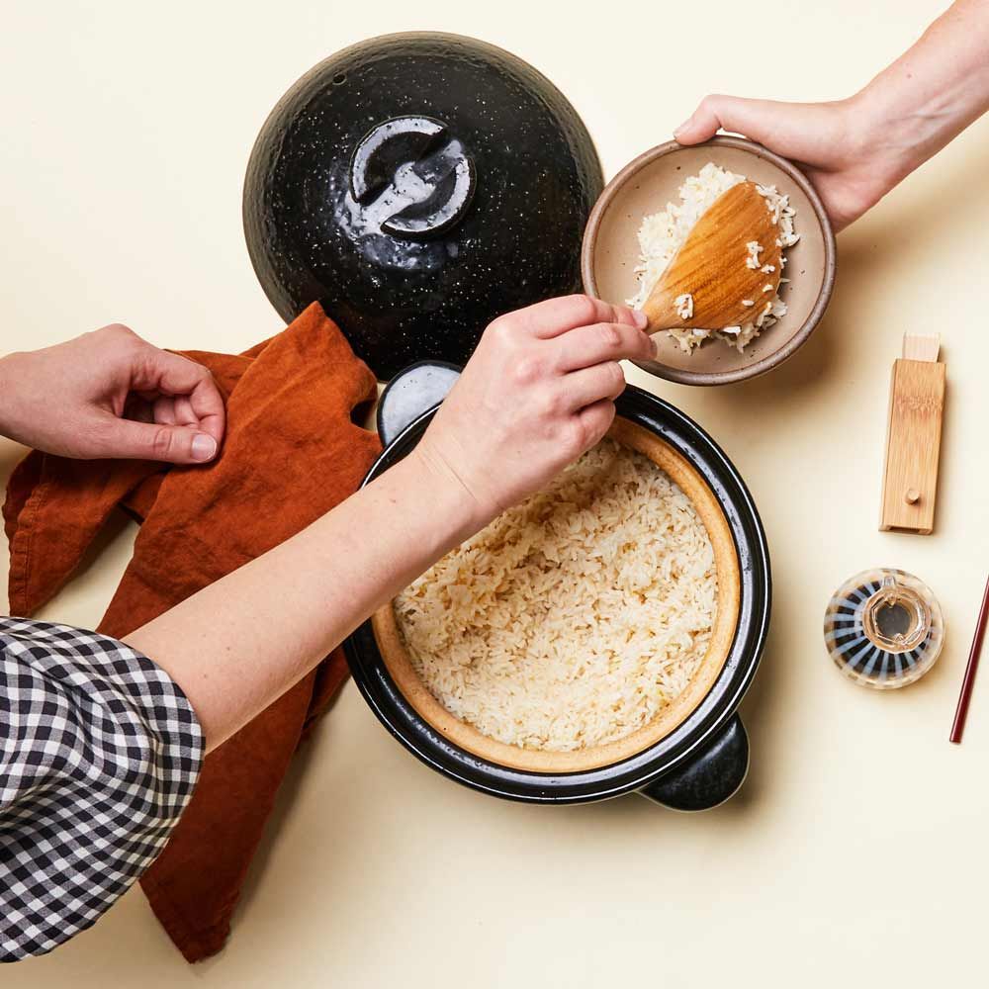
### What's the distance between the pot rim near 662,748 and the black ceramic lid near 418,193, in cm?
around 35.0 centimeters

### Estimate the distance between the camera and the surface at 606,778. Report lengths in cm.
around 86.6 centimeters

### Please tell me the depth of the black ceramic lid as seen from the camera. Report lengths in cm.
around 91.6 centimeters

### How far does the pot rim lie from the point of view of this shot, in cm?
around 86.4 centimeters

### For the log: distance between the surface at 20,372 and the surface at 842,772, in cm?
around 57.0 centimeters

### In the actual world, the surface at 599,495 is how far from the surface at 606,778, in cm?
around 16.8 centimeters

### What depth would a depth sensor at the camera report for the surface at 20,372, in cm?
around 96.7 centimeters

### How far is the surface at 842,772 from where the picture was taken, in cm?
around 97.5 centimeters

